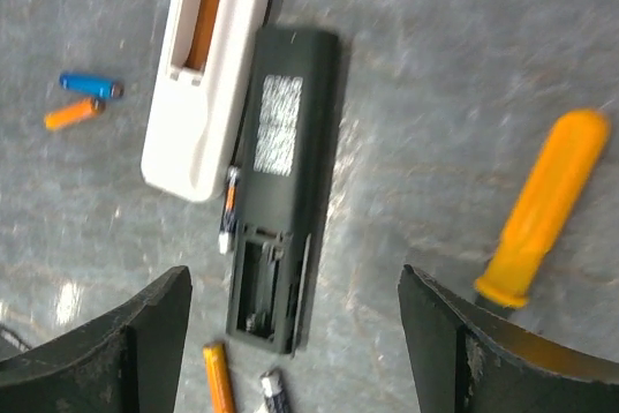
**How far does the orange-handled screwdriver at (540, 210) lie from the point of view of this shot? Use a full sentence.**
The z-distance from the camera to the orange-handled screwdriver at (540, 210) is 0.157 m.

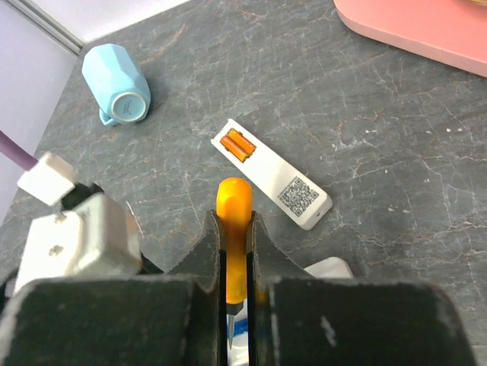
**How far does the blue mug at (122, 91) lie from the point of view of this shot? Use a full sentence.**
The z-distance from the camera to the blue mug at (122, 91) is 0.394 m.

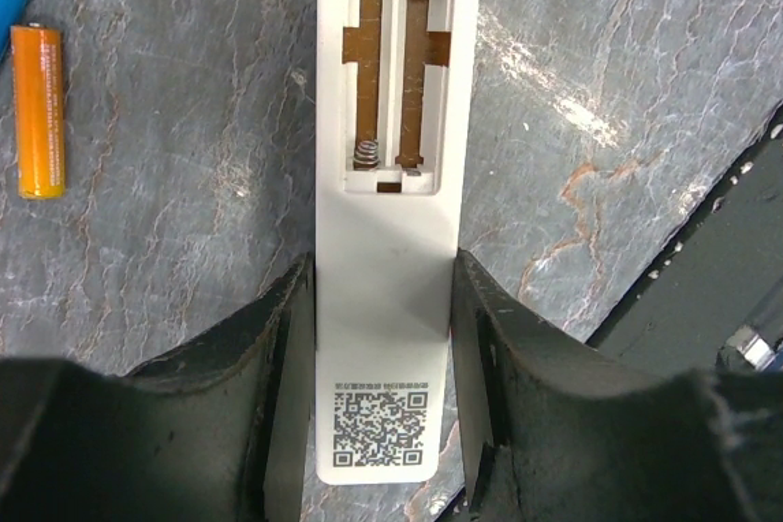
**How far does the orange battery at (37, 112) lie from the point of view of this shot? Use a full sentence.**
The z-distance from the camera to the orange battery at (37, 112) is 0.131 m.

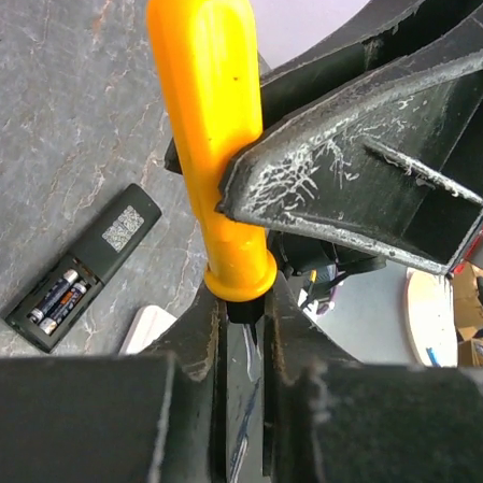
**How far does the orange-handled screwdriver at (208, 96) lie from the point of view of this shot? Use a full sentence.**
The z-distance from the camera to the orange-handled screwdriver at (208, 96) is 0.067 m.

